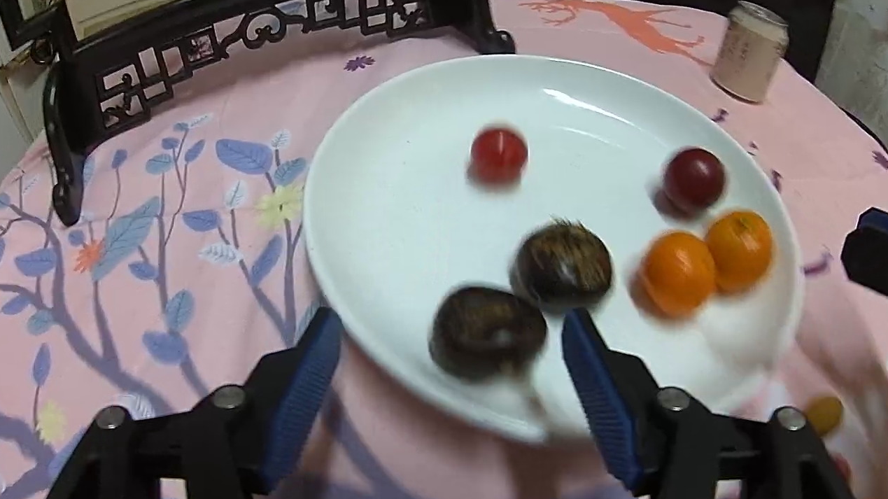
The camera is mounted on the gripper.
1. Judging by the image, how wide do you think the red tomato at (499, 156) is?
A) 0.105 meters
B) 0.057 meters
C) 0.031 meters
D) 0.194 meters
C) 0.031 meters
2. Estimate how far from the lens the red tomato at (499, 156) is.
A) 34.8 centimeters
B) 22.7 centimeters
B) 22.7 centimeters
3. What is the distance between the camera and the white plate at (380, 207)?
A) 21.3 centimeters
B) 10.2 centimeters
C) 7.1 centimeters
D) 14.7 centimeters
A) 21.3 centimeters
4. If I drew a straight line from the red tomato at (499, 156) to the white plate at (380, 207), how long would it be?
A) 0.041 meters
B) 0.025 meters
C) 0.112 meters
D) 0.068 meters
D) 0.068 meters
